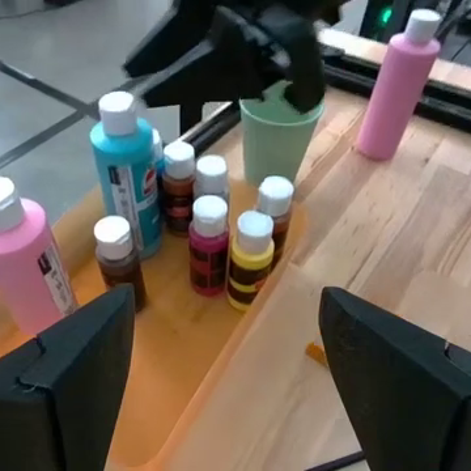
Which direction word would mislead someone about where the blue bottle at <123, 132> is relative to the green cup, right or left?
right
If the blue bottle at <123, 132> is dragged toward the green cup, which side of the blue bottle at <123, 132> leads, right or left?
right
